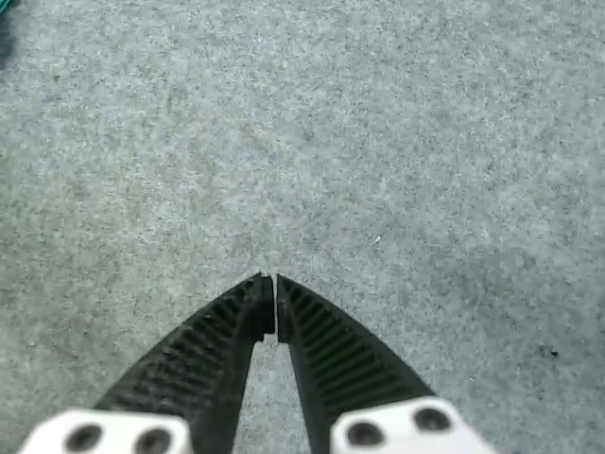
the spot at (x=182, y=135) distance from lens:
24 centimetres.
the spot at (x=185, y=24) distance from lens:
25 centimetres.
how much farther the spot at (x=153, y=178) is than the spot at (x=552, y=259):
3 centimetres.
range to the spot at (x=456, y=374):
20 centimetres.
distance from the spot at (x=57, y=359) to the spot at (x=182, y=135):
14 centimetres.
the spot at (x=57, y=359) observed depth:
23 centimetres.
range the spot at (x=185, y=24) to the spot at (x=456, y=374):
23 centimetres.
